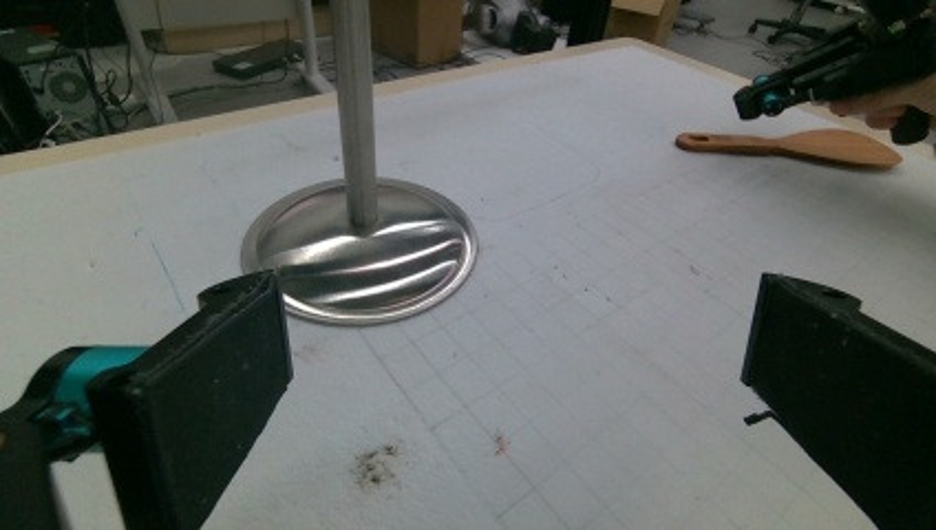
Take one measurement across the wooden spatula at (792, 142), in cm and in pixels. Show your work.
Actual size ≈ 21.6 cm
Edge pixels: (688, 132), (896, 153)
Size in pixels = √((896 - 688)² + (153 - 132)²) = 209 px
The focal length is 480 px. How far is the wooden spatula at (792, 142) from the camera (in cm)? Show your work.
Distance from the camera = focal length × actual size / size in pixels = 480 × 21.6 / 209 = 49.6 cm
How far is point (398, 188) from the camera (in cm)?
35.9
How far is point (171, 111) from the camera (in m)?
1.625
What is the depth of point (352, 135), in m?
0.263
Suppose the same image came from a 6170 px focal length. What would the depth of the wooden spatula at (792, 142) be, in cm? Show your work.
Distance from the camera = focal length × actual size / size in pixels = 6170 × 21.6 / 209 = 637.7 cm
